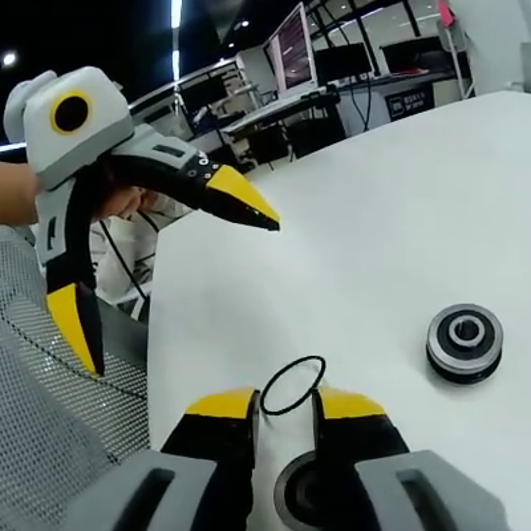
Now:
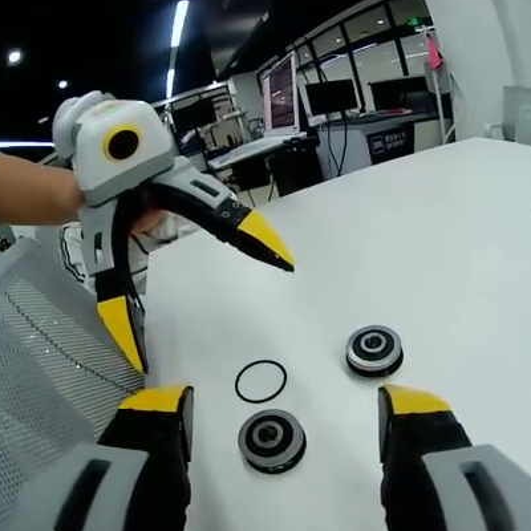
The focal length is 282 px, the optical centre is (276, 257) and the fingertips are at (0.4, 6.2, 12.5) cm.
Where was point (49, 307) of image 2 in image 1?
[31, 307]
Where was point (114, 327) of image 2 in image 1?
[63, 321]
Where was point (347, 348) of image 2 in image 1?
[428, 338]
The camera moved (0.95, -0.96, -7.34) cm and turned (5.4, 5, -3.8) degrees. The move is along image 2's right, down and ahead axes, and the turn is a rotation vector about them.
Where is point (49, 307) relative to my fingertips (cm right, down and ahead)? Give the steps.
Match in image 1: (31, 307)
Lens distortion: too large to triangulate
Depth: about 21.3 cm
Right of the camera: about -22.8 cm
Down from the camera: about 5.0 cm
From the fingertips = (right, down, depth) - fingertips = (-22.8, 5.0, 21.3) - (0.4, 6.2, 12.5) = (-23.2, -1.2, 8.8) cm
Between the fingers? no
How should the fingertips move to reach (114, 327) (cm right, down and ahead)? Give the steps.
Match in image 1: (63, 321)
Lens distortion: too large to triangulate
Depth: about 14.4 cm
Right of the camera: about -9.6 cm
Down from the camera: about 4.1 cm
From the fingertips = (right, down, depth) - fingertips = (-9.6, 4.1, 14.4) - (0.4, 6.2, 12.5) = (-10.0, -2.1, 1.9) cm
Between the fingers? no
